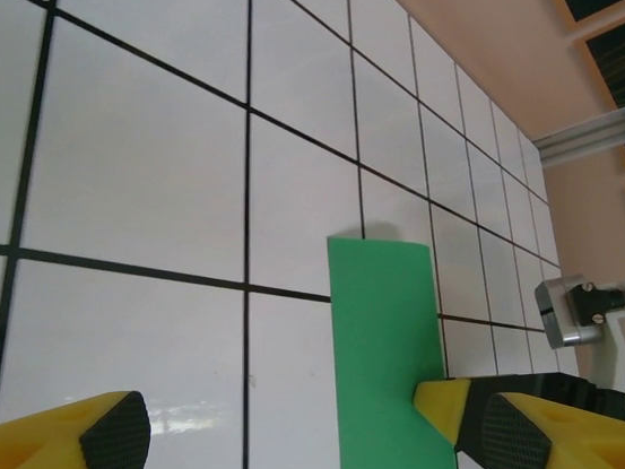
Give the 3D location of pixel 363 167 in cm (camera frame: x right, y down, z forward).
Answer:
(3.6, -4.7, 32.1)

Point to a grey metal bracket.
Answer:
[558, 311]

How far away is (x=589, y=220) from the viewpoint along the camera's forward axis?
28.48 inches

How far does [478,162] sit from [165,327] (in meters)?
0.424

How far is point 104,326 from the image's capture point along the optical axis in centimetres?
16.4

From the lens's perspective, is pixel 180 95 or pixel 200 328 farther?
pixel 180 95

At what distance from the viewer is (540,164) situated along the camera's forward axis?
28.24 inches

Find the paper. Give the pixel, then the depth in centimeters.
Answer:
(385, 349), 28.5 centimeters

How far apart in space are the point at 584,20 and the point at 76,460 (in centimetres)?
64.1

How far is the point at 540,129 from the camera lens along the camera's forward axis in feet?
2.425

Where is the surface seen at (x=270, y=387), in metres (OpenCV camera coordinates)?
(-0.020, 0.074, 0.215)

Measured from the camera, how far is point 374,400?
0.267m

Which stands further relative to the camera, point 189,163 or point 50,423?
point 189,163

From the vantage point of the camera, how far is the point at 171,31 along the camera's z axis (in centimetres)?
22.1

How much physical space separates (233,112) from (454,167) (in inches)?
10.91

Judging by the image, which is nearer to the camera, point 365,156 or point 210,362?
point 210,362

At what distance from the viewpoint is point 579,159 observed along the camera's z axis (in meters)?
0.757

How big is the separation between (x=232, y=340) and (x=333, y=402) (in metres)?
0.077

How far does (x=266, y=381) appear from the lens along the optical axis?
21.3 centimetres
